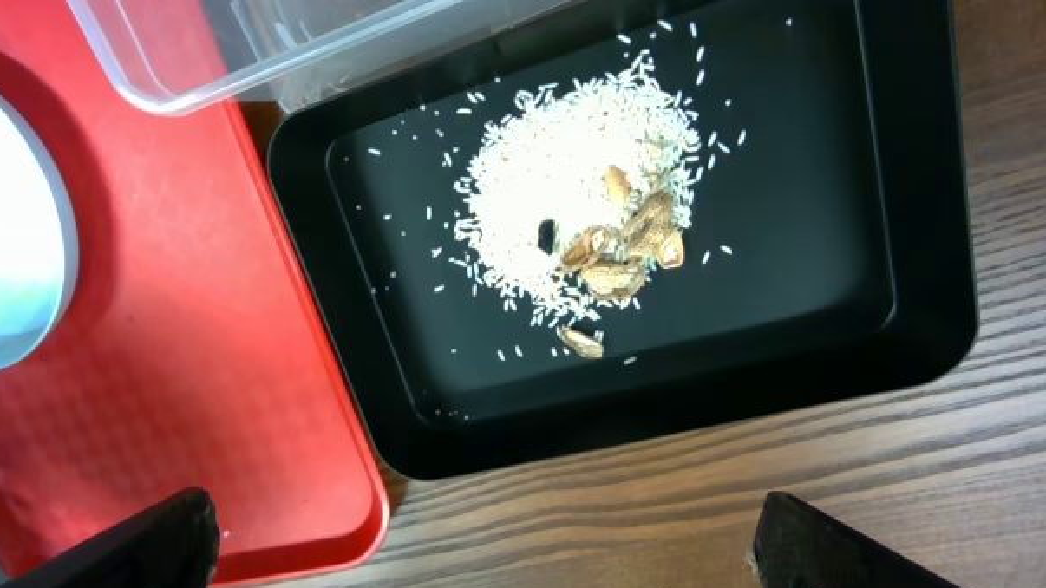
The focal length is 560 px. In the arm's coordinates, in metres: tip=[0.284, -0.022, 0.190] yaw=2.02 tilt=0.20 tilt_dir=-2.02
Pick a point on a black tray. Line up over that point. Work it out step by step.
Black tray: at (828, 318)
Where the gripper would land: (535, 276)
Offset right in the image ≈ 0.141 m
Offset up in the image ≈ -0.016 m
Image right, in the arm's axes = (cos(yaw), sin(yaw)) = (cos(2.02), sin(2.02)) = (-0.434, 0.901)
Image up, in the arm's axes = (-sin(yaw), cos(yaw)) = (-0.901, -0.434)
Move = offset right × image right + offset up × image up = 0.141 × (-0.434, 0.901) + (-0.016) × (-0.901, -0.434) = (-0.047, 0.134) m
Goal = tip + move = (0.284, -0.022) + (-0.047, 0.134) = (0.237, 0.112) m
Length of the move = √((-0.047)² + 0.134²) = 0.142 m
Lined up already (within 0.02 m)? 0.142 ≥ 0.02, so no
